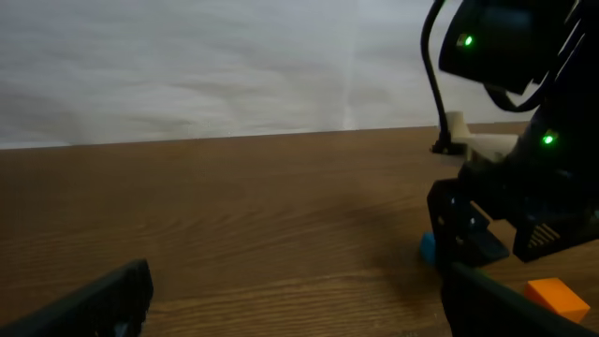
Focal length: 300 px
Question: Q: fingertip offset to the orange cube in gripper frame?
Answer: right by 7.2 in, then down by 4.2 in, then forward by 4.0 in

